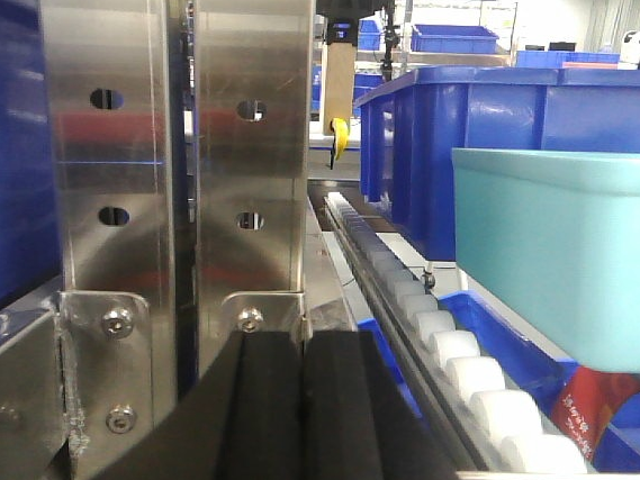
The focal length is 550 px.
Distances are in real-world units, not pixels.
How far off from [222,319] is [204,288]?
0.053 feet

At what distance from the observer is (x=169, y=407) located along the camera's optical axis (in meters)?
0.255

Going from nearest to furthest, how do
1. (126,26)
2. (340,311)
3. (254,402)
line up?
(254,402) → (126,26) → (340,311)

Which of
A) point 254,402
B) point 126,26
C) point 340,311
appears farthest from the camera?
point 340,311

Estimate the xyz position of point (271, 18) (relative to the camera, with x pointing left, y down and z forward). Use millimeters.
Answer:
(19, -86, 213)

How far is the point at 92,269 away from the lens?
0.231 m

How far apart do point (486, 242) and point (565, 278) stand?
0.361ft

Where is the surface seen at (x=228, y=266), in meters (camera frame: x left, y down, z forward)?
(0.040, 0.012, 0.243)

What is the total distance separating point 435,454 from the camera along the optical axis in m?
0.081

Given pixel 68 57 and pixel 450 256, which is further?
pixel 450 256

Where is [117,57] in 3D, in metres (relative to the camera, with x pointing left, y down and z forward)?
(0.077, -0.069, 0.205)

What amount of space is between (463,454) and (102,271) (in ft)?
0.617

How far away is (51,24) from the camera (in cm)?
19.9

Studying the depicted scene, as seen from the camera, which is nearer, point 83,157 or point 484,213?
point 83,157

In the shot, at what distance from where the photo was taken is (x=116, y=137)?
21.9 cm

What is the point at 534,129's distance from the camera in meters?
0.482

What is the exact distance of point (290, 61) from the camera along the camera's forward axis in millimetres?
218

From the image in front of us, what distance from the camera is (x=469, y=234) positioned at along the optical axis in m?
0.445

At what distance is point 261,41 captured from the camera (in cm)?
21.3

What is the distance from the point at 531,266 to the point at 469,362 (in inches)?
2.63

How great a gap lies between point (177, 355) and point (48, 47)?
0.141 m

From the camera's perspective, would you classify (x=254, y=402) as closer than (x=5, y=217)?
Yes

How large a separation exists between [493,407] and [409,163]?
293 mm
